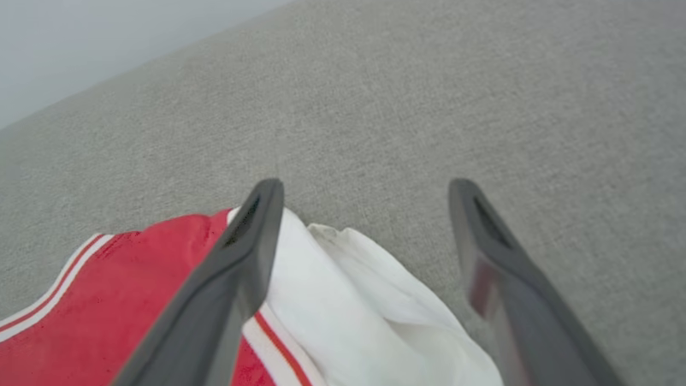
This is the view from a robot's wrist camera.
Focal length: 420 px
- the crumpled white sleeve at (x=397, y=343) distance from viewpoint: 6.0 inches
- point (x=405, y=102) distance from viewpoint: 9.4 inches
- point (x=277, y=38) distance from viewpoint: 13.5 inches
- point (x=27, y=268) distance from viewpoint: 10.3 inches
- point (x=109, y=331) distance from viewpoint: 8.1 inches
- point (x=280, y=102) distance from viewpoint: 10.9 inches
